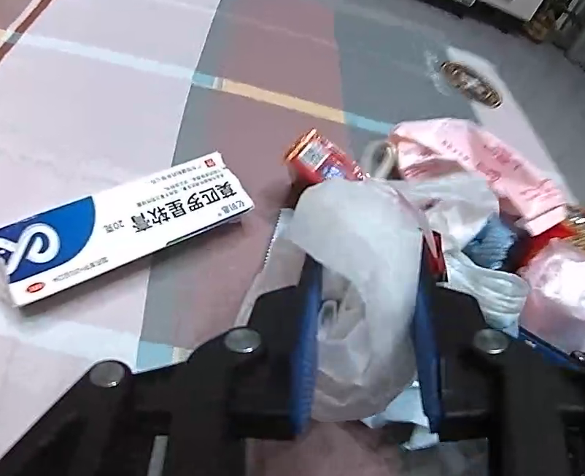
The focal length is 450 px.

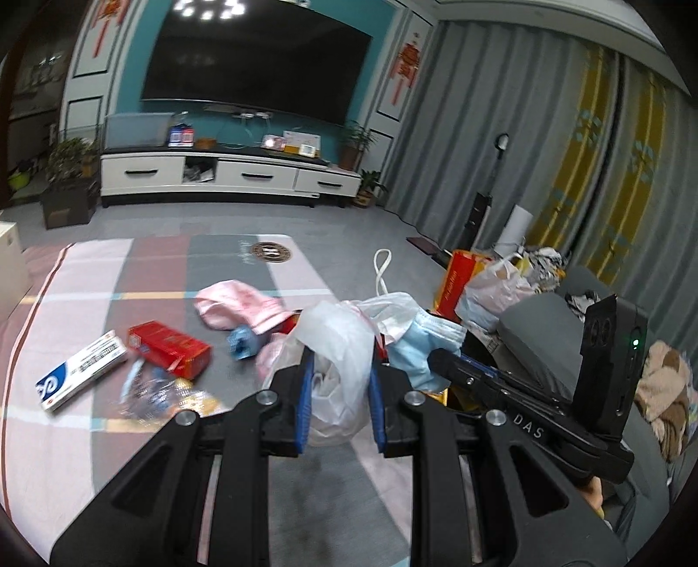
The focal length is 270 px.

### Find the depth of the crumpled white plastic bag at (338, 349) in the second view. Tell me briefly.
110 millimeters from the camera.

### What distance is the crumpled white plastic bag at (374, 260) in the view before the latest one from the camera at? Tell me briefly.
I'd say 115 millimeters.

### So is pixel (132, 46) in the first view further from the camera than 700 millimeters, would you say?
no

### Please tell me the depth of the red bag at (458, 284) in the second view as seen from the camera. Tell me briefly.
Roughly 1208 millimeters from the viewpoint.

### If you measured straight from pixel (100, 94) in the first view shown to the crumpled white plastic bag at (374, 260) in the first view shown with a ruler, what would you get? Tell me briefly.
About 238 millimeters, straight-line.

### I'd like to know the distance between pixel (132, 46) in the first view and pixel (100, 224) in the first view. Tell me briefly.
Looks like 180 millimeters.

